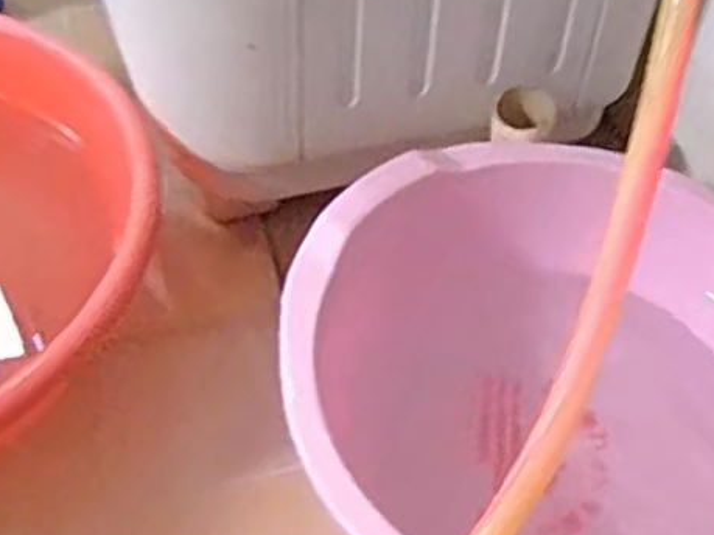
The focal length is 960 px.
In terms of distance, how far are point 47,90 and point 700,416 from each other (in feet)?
2.019

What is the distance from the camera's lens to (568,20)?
0.754 m

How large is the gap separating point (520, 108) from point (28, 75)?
433 millimetres

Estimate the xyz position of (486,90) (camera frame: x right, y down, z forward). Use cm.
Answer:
(10.9, -14.6, 78.0)

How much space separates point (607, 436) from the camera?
725mm

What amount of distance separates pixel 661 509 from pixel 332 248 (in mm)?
310

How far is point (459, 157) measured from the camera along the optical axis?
71.9cm

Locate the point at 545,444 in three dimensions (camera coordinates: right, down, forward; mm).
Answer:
(101, 93, 503)

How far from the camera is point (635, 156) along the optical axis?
540 millimetres

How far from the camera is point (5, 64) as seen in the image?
2.814ft

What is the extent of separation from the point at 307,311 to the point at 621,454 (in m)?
0.272

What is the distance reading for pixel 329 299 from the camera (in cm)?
65.0

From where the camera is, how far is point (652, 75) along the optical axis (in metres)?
0.542

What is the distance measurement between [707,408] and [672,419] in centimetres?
2.7

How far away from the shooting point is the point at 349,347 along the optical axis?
2.170 ft

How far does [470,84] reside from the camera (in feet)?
2.527

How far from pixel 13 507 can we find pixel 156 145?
0.281m

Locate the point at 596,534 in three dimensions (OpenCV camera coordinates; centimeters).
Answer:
(18.1, 19.9, 70.6)
